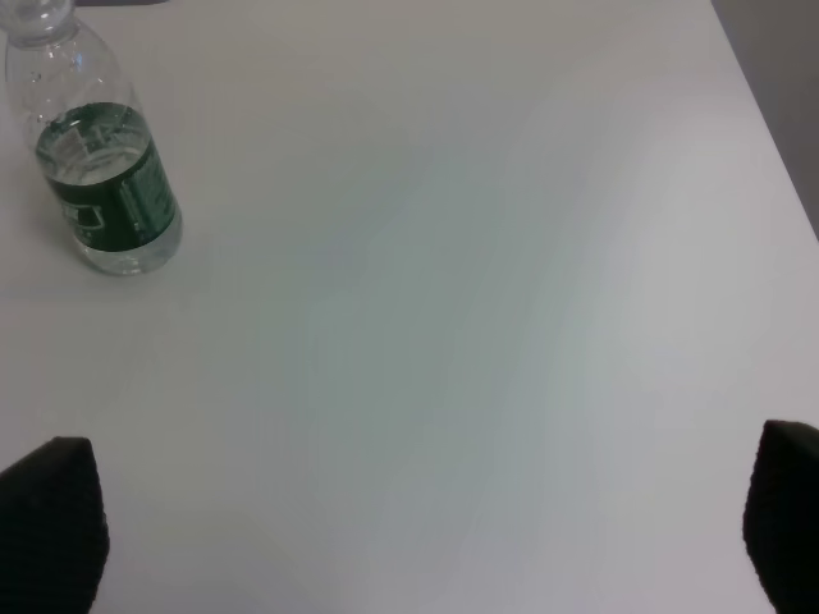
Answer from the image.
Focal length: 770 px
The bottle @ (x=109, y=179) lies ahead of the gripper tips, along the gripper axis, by 266 millimetres.
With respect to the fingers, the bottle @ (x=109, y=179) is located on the left.
